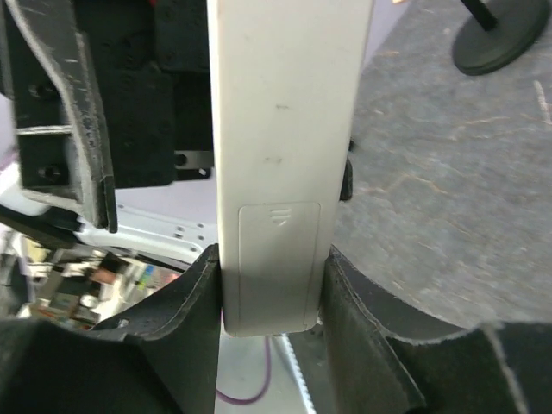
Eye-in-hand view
### Tell me the distance from the viewpoint to the spot at pixel (446, 41).
A) 286 mm
B) 546 mm
B

### Tell me how far it is between the spot at pixel (3, 237) and the spot at pixel (118, 86).
A) 758 mm
B) 425 mm
C) 238 mm
A

### Who's closer to the camera, the spot at pixel (3, 237) or the spot at pixel (238, 59)?
A) the spot at pixel (3, 237)
B) the spot at pixel (238, 59)
B

### Checking: how far is the spot at pixel (449, 143) from my camera right now?
A) 288 mm
B) 179 mm
C) 749 mm
D) 464 mm
D

### closest to cam between the spot at pixel (425, 87) and the spot at pixel (118, 86)?
A) the spot at pixel (118, 86)
B) the spot at pixel (425, 87)
A

### For this image, determine the depth of the spot at pixel (314, 159).
A) 104 mm
B) 147 mm
C) 52 mm
D) 74 mm
A

